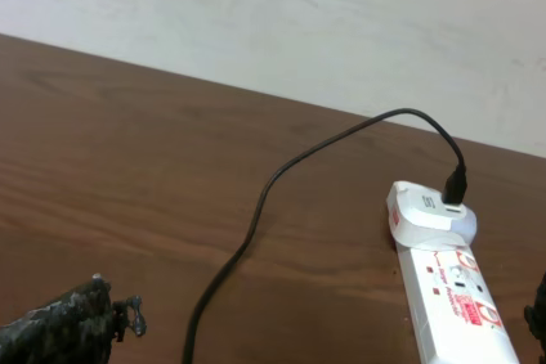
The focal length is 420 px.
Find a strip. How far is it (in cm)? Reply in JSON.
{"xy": [460, 313], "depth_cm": 30.0}
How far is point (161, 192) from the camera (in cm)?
37.5
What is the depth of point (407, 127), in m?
0.642
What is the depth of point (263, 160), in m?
0.461
